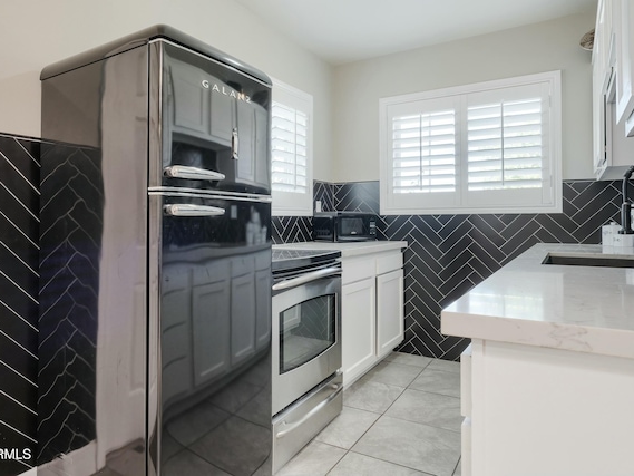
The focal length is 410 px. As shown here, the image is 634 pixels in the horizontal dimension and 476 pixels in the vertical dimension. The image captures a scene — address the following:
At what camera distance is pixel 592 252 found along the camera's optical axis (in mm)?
2147

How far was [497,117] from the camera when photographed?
3.13m

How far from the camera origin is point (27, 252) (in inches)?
59.7

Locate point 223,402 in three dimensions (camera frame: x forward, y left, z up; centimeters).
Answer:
(154, 35, -62)

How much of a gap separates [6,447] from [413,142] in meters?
3.23

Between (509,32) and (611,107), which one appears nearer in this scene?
(611,107)

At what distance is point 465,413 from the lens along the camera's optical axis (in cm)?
81

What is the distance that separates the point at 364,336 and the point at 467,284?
1032 mm

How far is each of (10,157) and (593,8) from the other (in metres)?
3.52

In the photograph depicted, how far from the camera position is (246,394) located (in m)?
1.64

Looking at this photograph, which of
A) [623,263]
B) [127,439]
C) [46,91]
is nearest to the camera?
[127,439]

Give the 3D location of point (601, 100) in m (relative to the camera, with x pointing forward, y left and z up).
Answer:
(2.29, -1.56, 0.75)

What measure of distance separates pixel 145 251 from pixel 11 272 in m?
0.62

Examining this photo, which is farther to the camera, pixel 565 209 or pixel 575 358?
pixel 565 209

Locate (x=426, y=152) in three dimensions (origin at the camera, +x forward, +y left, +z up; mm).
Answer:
(3442, -911, 716)

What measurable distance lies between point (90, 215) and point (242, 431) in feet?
3.29

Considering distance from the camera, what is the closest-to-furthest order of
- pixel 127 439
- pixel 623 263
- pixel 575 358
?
pixel 575 358 → pixel 127 439 → pixel 623 263

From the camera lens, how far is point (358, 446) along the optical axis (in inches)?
82.4

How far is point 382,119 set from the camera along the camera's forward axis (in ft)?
11.9

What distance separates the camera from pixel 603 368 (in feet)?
2.13

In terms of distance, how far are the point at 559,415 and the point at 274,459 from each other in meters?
1.48

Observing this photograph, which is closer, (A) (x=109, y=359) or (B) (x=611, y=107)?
(A) (x=109, y=359)

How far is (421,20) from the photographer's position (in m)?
2.99
